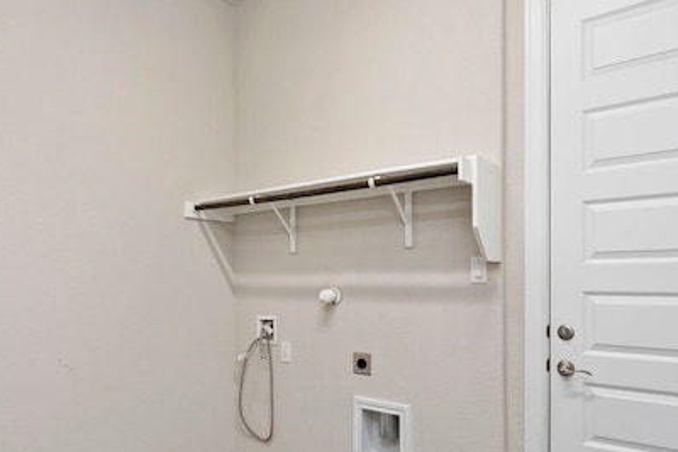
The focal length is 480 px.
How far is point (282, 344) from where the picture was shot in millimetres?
2728

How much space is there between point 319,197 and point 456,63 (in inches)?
34.4

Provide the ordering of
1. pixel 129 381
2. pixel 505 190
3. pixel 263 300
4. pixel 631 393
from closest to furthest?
pixel 631 393 < pixel 505 190 < pixel 129 381 < pixel 263 300

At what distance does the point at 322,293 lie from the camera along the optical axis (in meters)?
2.50

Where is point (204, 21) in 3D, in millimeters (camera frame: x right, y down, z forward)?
(-800, -1203, 2973)

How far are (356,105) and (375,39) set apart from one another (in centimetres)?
33

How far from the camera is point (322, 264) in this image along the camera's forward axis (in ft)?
8.49

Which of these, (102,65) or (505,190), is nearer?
(505,190)

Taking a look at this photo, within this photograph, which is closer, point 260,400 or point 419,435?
point 419,435

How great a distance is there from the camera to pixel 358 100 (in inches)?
99.0

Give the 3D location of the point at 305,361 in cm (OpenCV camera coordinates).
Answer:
(-18, 76, 262)

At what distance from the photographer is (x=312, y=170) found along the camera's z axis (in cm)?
267

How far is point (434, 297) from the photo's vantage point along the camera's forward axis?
85.6 inches

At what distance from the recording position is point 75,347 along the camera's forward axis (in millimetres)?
2233

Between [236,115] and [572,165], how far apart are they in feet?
6.58

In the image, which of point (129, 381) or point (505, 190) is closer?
point (505, 190)

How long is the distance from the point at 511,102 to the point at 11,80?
6.98 feet

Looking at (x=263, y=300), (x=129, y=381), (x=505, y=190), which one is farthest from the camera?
(x=263, y=300)

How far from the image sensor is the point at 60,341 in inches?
85.8

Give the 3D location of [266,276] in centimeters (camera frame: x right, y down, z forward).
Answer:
(-43, 31, 284)

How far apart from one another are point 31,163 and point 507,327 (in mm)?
2189

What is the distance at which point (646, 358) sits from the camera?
169cm

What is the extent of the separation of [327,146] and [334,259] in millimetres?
610
